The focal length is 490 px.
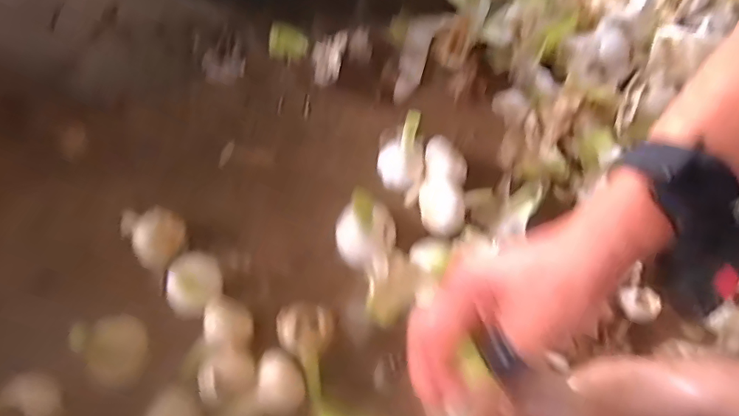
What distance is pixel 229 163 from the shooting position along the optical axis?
459 mm

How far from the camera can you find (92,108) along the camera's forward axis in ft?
1.559

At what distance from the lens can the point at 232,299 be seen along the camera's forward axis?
42.2 centimetres

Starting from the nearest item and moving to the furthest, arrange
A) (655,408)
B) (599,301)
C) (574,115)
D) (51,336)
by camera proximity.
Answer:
1. (599,301)
2. (655,408)
3. (51,336)
4. (574,115)

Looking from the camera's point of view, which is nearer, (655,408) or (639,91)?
(655,408)

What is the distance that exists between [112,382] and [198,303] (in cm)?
8.2

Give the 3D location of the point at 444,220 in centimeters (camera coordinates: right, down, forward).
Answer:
(6.5, 1.1, 42.7)

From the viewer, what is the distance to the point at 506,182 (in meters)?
0.461

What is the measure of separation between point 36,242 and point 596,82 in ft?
1.738

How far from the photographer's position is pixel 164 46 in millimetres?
488

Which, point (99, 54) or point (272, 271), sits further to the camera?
point (99, 54)

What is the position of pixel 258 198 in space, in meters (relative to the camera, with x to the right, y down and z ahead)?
(-0.103, -0.009, 0.454)

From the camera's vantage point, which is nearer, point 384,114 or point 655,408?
point 655,408

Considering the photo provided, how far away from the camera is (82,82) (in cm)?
48.0

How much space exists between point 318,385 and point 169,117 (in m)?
0.296

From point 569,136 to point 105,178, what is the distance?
1.446ft

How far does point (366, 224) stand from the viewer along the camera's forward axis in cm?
42.3

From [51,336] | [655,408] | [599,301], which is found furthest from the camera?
[51,336]

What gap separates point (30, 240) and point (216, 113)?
0.656 feet

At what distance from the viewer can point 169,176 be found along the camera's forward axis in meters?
0.479

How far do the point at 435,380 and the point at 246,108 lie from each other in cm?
33.6

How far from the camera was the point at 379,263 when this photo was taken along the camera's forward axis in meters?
0.413

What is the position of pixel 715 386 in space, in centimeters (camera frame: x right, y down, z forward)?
(24.9, 12.8, 35.2)
